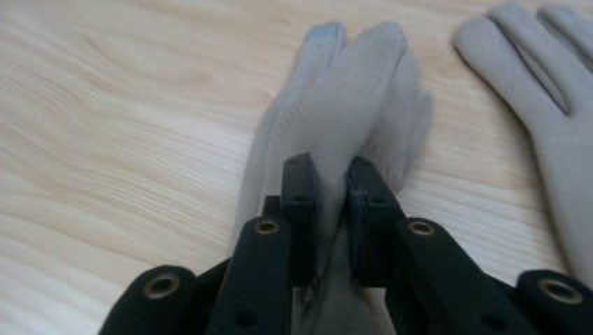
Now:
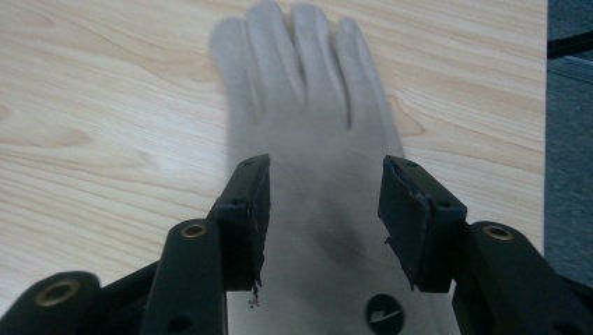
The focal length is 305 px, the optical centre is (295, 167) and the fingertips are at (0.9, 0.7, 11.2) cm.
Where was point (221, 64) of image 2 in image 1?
[484, 61]
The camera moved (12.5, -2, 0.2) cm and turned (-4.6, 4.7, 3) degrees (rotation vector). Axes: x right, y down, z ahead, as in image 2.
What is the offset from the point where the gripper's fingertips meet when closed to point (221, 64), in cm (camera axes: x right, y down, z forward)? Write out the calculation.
Match in image 1: (484, 61)
Lens distortion: small
Without the rotation = (484, 61) rotated by (4.6, -4.7, -3) degrees = (450, 29)
Shift in x = 450 − 221 = 229 px
Pixels from centre = 450 − 295 = 155 px
Depth = (focal length × move right − pixels from centre × move ahead) / shift = (305 × 12.5 − 155 × 0.2) / 229 = (3812.5 − 31) / 229 = 3781.5 / 229 = 16.5 cm
Right of the camera = (x − centre x) × depth / focal length = (221 − 295) × 16.5 / 305 = -4.0 cm
Down from the camera = (y − centre y) × depth / focal length = (64 − 167) × 16.5 / 305 = -5.6 cm
From the fingertips = (right, down, depth) − fingertips = (-4.0, -5.6, 16.5) − (0.9, 0.7, 11.2) = (-4.9, -6.3, 5.3) cm
Is that point where the fingertips would close? no
